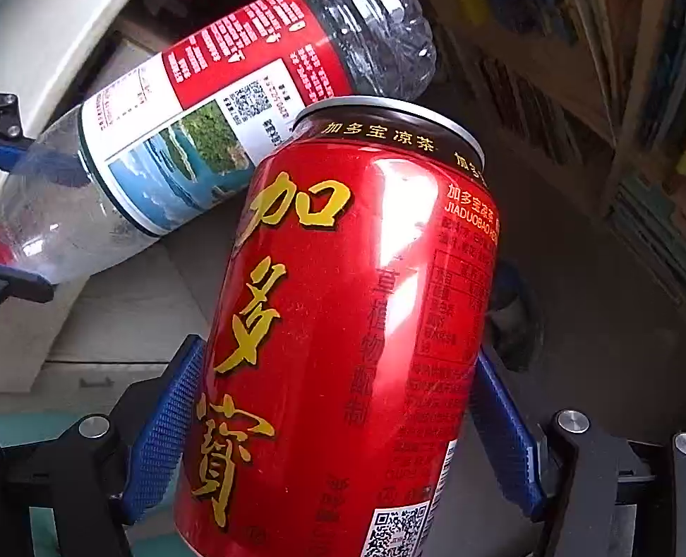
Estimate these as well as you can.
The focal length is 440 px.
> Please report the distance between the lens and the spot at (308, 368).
7.6 centimeters
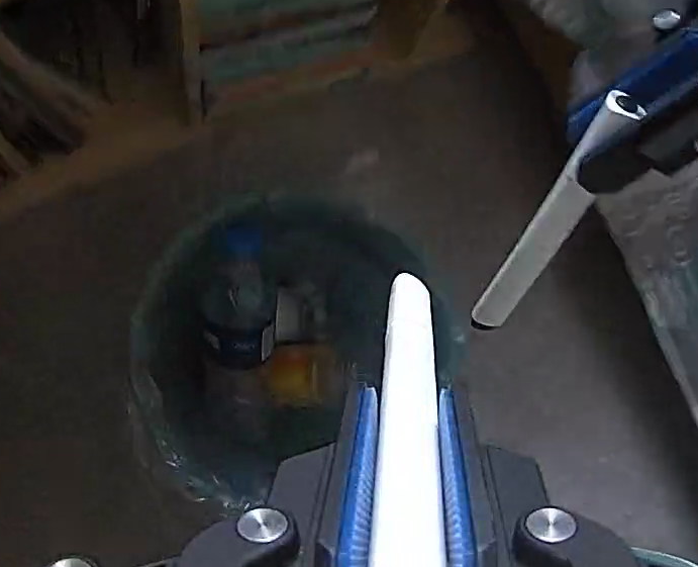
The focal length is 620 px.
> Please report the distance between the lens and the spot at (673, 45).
14.9 centimeters
